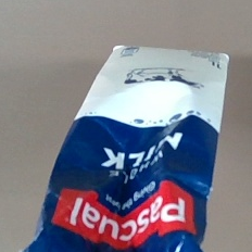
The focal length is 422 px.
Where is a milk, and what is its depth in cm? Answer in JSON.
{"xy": [146, 177], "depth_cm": 14.5}
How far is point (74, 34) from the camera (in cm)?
43.1
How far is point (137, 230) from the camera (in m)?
0.13
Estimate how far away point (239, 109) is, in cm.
43.1
